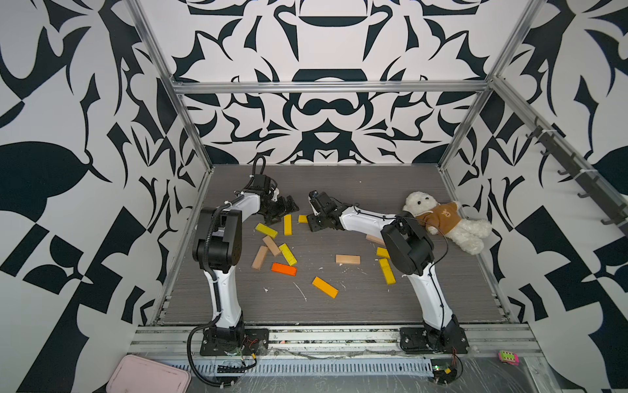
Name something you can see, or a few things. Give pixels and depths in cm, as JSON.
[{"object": "amber orange block", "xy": [326, 288], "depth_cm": 85.3}, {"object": "natural wood block", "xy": [340, 258], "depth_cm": 91.8}, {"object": "white teddy bear brown shirt", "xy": [467, 235], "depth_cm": 90.6}, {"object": "aluminium front rail", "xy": [485, 340], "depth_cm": 77.3}, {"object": "red orange block", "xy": [277, 267], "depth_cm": 90.0}, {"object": "pink tray", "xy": [140, 373], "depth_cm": 69.8}]
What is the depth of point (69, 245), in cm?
56.2
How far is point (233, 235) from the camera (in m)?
0.550
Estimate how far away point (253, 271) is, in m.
0.894
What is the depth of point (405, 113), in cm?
106.2
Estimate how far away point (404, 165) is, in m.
1.277
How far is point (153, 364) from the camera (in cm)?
69.4
